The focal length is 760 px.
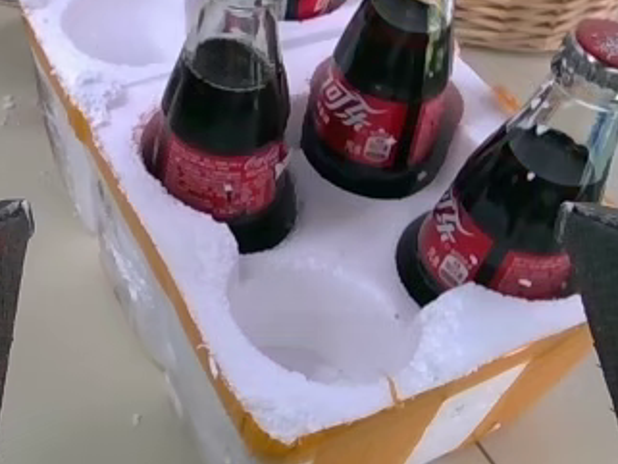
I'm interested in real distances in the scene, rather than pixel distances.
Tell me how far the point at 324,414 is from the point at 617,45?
0.446 feet

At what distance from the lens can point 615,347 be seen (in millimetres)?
96

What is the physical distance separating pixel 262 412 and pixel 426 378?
0.053 meters

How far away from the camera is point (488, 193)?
26.0cm

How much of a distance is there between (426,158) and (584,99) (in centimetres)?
9.2

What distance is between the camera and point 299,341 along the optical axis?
0.276 metres

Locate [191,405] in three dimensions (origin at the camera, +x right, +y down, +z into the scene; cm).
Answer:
(-4.4, 6.5, 28.4)

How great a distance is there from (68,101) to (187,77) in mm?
69

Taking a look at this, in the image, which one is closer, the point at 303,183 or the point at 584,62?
the point at 584,62

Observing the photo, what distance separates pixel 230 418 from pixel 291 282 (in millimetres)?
70

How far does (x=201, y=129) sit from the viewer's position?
0.259 meters

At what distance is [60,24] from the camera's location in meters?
0.316

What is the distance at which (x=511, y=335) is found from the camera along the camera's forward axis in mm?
261

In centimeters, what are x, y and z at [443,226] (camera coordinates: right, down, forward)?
(4.7, -0.2, 27.9)

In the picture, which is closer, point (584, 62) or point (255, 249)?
point (584, 62)

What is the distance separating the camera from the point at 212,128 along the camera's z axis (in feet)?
0.843

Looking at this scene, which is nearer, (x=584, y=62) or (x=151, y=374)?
(x=584, y=62)

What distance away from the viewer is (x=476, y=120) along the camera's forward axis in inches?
12.88

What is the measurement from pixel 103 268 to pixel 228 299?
12.9cm

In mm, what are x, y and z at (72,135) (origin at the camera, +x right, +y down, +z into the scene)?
(-101, -41, 314)

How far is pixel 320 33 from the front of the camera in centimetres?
35.0
